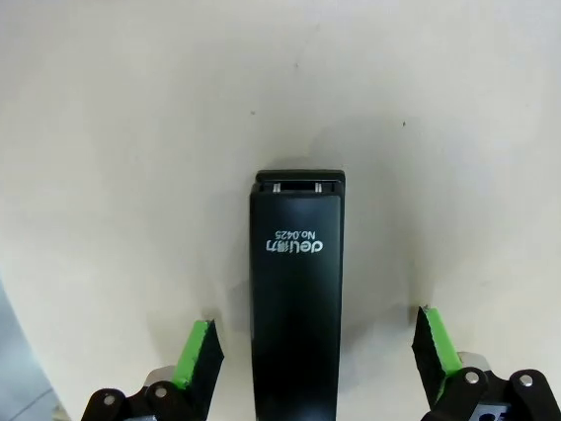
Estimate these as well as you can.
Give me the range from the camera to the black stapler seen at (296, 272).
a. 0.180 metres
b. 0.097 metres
b

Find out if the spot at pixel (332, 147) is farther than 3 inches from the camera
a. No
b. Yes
b

